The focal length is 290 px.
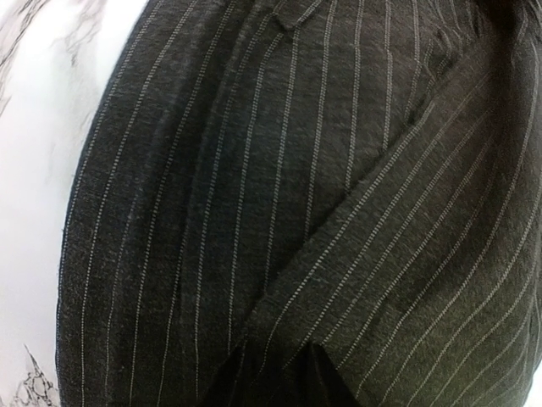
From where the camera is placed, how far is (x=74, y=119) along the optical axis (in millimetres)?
92

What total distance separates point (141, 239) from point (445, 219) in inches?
3.88

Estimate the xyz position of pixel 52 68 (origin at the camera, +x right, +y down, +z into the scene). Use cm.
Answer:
(-10.1, -6.3, 9.0)

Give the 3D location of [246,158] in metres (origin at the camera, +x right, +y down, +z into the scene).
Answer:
(-0.009, -0.016, 0.088)

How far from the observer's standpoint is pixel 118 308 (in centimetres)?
8.0

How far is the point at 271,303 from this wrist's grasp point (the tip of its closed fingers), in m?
0.026

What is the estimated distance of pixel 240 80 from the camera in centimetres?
8.6

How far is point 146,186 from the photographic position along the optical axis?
0.081m

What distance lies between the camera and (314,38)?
9.1 cm

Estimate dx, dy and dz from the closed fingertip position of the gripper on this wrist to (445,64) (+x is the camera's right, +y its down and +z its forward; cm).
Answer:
(6.9, -11.2, 0.0)

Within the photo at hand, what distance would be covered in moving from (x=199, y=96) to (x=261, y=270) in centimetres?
5.7

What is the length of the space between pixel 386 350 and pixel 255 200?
0.065 m

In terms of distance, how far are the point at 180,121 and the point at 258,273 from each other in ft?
0.171

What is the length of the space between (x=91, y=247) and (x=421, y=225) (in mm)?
108

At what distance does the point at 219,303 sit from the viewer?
85mm

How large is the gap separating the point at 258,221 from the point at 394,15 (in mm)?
97

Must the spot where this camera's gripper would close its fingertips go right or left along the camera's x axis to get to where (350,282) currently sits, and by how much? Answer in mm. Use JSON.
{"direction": "right", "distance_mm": 22}

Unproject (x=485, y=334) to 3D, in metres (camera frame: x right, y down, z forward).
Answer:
(0.071, 0.042, 0.073)

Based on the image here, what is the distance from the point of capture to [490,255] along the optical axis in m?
0.073

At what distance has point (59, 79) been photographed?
0.091 m

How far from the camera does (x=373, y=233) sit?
8.5 cm
